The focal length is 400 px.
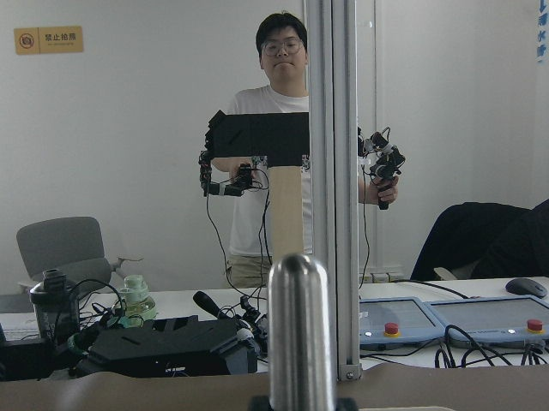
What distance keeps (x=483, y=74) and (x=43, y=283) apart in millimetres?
2441

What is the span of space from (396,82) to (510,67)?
0.64 metres

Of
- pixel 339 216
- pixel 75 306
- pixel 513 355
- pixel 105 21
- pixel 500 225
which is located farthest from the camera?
pixel 105 21

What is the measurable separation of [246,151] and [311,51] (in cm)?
62.1

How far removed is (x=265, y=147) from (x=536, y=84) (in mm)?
1777

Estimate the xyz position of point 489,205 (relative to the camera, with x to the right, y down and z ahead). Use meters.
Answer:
(1.003, -0.013, 1.865)

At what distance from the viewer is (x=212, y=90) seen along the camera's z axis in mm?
2327

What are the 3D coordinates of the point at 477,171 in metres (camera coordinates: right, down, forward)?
(1.212, -0.217, 2.389)

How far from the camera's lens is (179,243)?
2.42 m

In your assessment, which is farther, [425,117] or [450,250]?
[425,117]

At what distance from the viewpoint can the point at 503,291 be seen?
115.2 centimetres

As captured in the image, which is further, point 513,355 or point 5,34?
point 5,34

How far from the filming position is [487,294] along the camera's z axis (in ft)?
3.75

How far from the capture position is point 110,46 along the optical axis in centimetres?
229.8

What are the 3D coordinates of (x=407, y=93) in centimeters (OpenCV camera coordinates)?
(77.8, -67.0, 233.7)

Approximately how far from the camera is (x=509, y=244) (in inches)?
59.34

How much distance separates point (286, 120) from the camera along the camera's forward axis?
43.38 inches

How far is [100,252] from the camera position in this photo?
2.22 m

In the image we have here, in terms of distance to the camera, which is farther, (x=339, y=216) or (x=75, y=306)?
(x=75, y=306)

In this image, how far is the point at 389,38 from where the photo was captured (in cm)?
229.9

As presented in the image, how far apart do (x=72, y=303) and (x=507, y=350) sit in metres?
0.91

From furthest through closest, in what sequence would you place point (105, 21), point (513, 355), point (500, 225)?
point (105, 21) > point (500, 225) > point (513, 355)

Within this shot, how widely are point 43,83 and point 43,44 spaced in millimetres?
218
